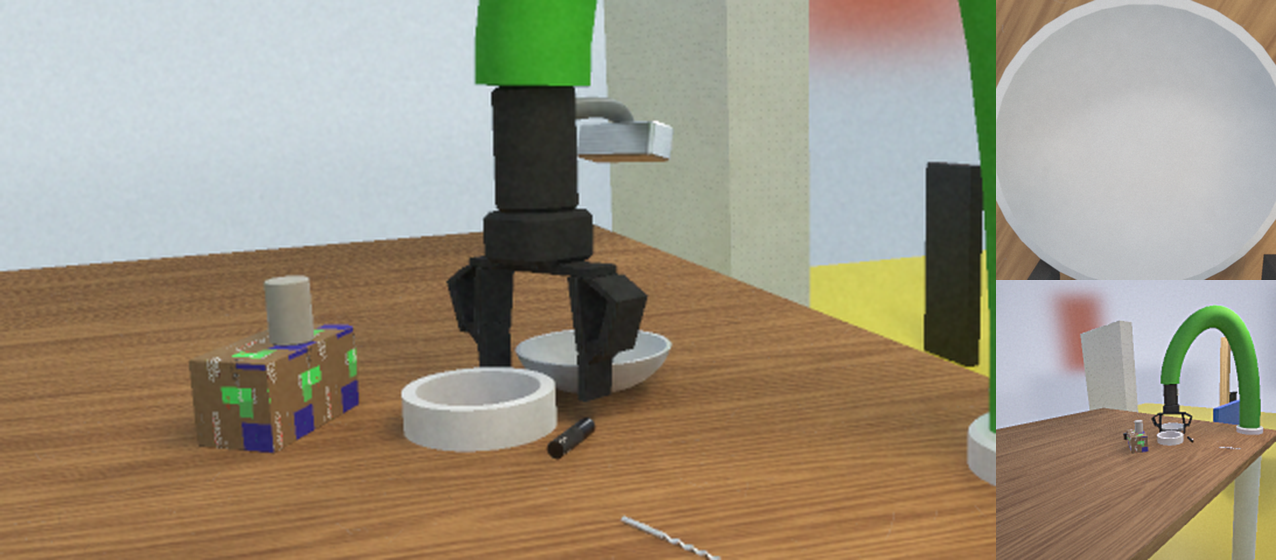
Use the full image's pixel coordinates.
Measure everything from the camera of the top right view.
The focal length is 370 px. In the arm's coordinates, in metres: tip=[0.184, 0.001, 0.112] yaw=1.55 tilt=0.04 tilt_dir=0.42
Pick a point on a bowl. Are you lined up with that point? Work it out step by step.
Bowl: at (1141, 141)
Where the gripper would land: (1158, 260)
Offset right in the image ≈ -0.008 m
Offset up in the image ≈ 0.056 m
Image right, in the arm's axes = (cos(yaw), sin(yaw)) = (cos(1.55), sin(1.55)) = (0.021, 1.000)
Image up, in the arm's axes = (-sin(yaw), cos(yaw)) = (-1.000, 0.021)
Move = offset right × image right + offset up × image up = -0.008 × (0.021, 1.000) + 0.056 × (-1.000, 0.021) = (-0.056, -0.007) m
New position = tip + move = (0.184, 0.001) + (-0.056, -0.007) = (0.128, -0.006) m
Distance to move = √((-0.056)² + (-0.007)²) = 0.056 m
Lined up (within 0.02 m)? 0.056 ≥ 0.02, so no
